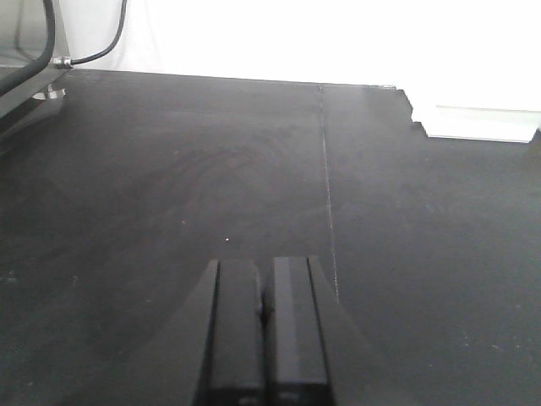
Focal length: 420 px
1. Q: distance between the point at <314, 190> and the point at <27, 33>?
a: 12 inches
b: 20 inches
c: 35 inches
b
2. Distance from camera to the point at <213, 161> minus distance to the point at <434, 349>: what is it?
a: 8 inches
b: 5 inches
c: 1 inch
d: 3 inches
a
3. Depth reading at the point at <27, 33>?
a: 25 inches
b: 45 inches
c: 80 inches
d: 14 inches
a
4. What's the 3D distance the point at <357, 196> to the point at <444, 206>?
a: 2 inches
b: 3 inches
b
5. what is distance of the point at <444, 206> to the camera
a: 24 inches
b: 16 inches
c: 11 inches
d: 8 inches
b
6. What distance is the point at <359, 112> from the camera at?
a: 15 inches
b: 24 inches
b
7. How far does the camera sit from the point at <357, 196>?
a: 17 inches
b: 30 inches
a
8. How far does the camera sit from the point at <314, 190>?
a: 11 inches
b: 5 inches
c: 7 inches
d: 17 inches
d
